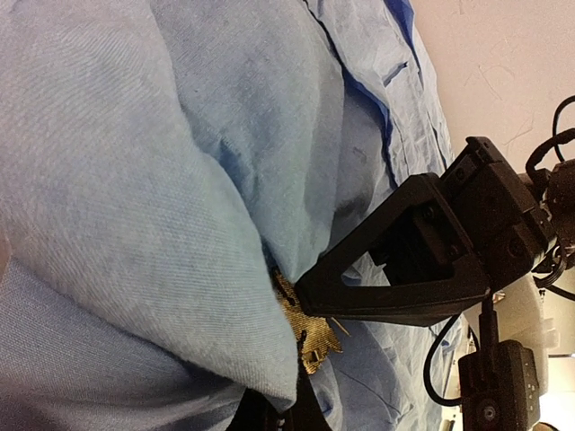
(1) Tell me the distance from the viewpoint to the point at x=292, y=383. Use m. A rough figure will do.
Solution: Close to 0.07 m.
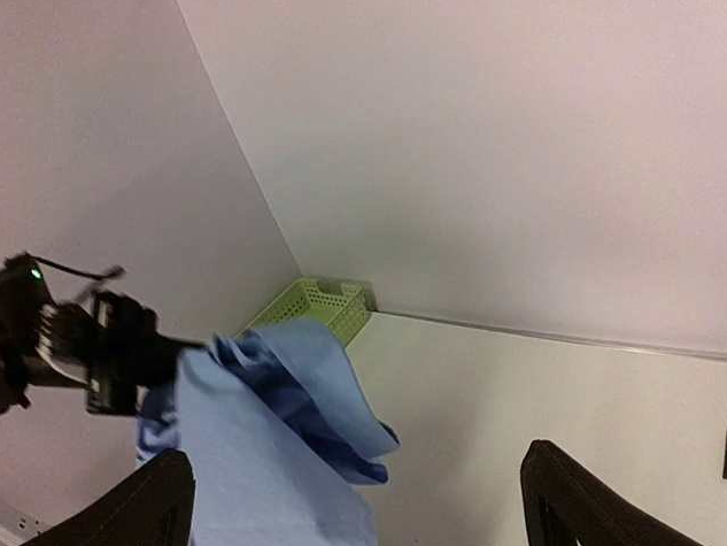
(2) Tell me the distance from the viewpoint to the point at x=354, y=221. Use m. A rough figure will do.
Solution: Close to 0.79 m.
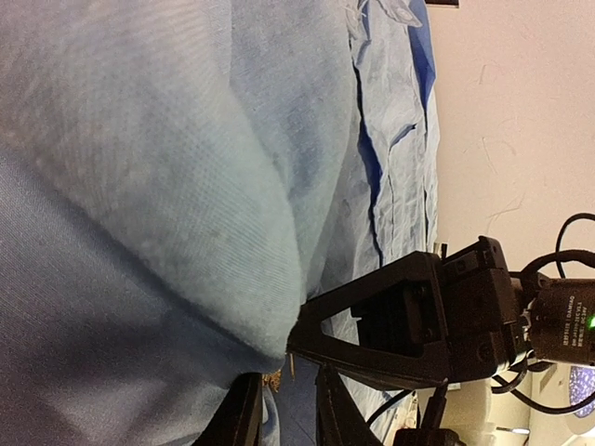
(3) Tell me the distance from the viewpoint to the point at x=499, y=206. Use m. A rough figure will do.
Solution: Close to 0.65 m.
